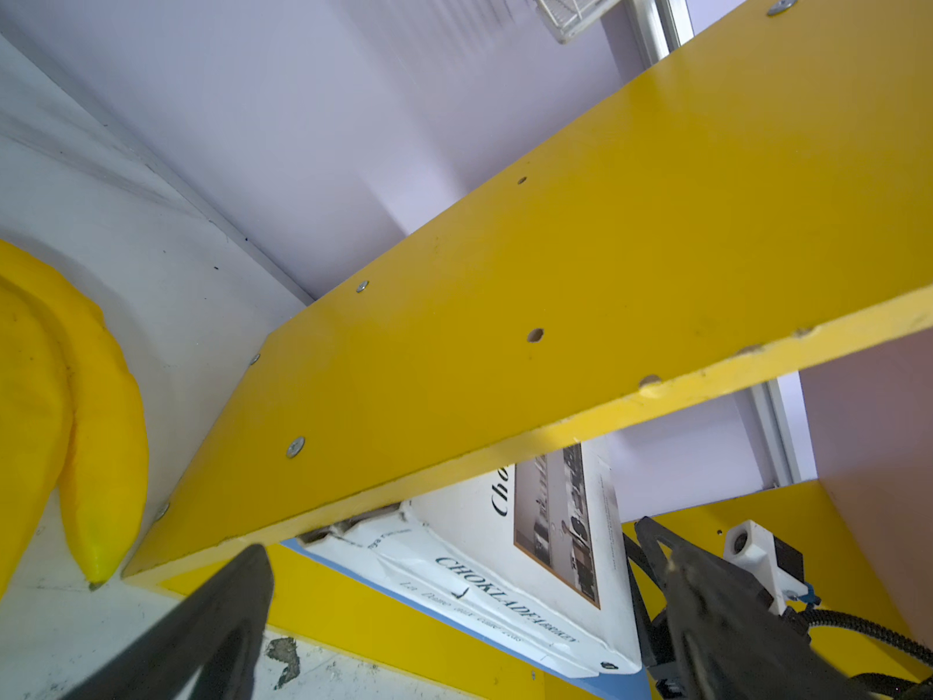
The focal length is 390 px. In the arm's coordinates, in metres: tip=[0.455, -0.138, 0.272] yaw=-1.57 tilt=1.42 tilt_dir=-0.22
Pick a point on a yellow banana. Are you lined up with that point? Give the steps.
Yellow banana: at (7, 424)
Spot straight below the gripper: (48, 690)
Offset right in the image ≈ -0.084 m
Offset up in the image ≈ 0.064 m
Image right, in the arm's axes = (cos(yaw), sin(yaw)) = (cos(-1.57), sin(-1.57)) = (0.001, -1.000)
Image up, in the arm's axes = (-sin(yaw), cos(yaw)) = (1.000, 0.001)
Move = offset right × image right + offset up × image up = -0.084 × (0.001, -1.000) + 0.064 × (1.000, 0.001) = (0.064, 0.084) m
Target = tip + move = (0.455, -0.138) + (0.064, 0.084) = (0.519, -0.054) m
Distance to move = √(0.064² + 0.084²) = 0.106 m
Lined up (within 0.02 m)? 0.106 ≥ 0.02, so no
